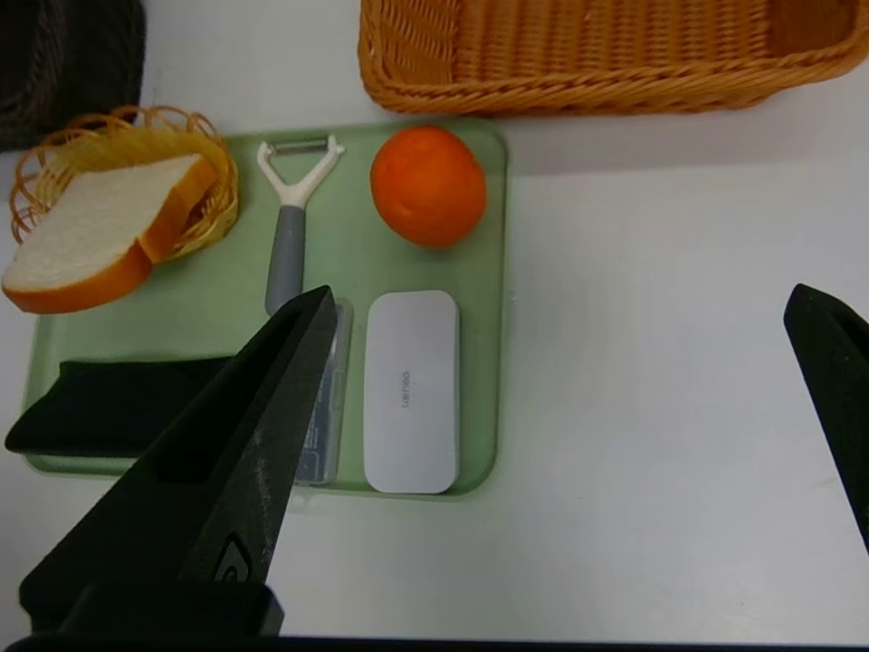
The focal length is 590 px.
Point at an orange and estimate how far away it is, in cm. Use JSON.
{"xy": [428, 186], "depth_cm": 35.6}
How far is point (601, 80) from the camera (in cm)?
33.0
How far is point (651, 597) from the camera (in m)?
0.358
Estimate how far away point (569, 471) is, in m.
0.381
